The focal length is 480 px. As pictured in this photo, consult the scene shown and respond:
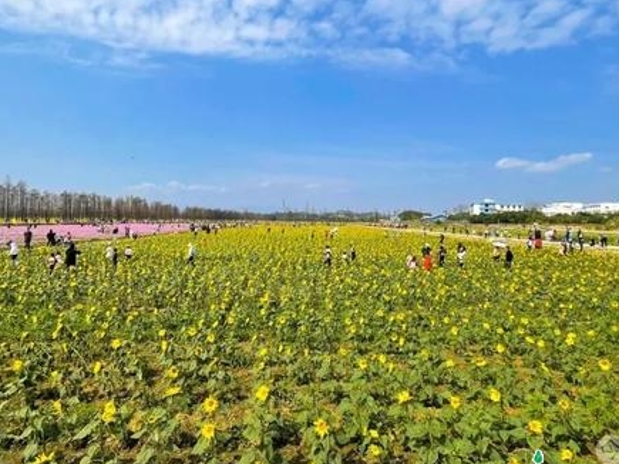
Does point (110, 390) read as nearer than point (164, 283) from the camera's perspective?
Yes

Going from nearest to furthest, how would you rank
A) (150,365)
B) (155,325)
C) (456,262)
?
(150,365), (155,325), (456,262)

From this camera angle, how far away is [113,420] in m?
5.73

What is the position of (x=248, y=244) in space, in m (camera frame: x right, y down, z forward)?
(-5.49, 1.16, 43.16)

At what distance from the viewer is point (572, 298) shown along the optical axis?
15395mm

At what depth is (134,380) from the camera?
26.9 feet

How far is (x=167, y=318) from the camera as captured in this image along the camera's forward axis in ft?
41.4

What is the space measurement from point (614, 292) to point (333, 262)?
51.8 ft

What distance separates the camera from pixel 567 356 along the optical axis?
9170 millimetres

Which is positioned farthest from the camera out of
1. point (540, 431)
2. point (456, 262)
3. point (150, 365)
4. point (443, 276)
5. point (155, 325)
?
point (456, 262)

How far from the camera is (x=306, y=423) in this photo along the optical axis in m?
5.98

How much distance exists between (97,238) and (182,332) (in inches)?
1805

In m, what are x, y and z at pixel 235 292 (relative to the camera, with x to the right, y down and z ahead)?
(-2.64, 2.19, 17.10)

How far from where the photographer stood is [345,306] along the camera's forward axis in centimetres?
1422

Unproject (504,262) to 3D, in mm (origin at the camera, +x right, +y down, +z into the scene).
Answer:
(11254, 1805, 27404)

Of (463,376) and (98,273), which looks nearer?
(463,376)

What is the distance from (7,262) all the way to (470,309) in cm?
2284

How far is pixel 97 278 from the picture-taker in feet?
64.6

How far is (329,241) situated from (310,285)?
29601 mm

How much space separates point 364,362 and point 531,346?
4777mm

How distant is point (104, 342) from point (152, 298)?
19.1 ft

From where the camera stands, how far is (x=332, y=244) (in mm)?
45551
